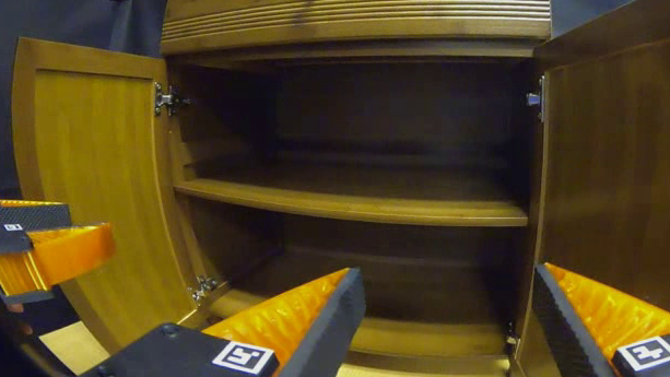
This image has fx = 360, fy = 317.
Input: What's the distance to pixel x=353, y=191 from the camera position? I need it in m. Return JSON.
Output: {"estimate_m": 0.52}
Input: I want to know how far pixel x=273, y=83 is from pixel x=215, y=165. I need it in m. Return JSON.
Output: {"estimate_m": 0.27}
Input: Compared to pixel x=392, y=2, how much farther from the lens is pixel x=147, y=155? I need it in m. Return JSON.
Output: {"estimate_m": 0.13}
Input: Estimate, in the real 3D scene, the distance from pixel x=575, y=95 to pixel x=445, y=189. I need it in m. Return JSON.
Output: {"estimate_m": 0.29}
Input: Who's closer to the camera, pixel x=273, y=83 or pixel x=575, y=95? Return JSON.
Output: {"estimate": "pixel x=575, y=95"}
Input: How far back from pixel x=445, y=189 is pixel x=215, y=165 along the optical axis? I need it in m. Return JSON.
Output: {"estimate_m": 0.12}
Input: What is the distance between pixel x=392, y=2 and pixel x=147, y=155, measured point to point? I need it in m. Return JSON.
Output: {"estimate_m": 0.42}
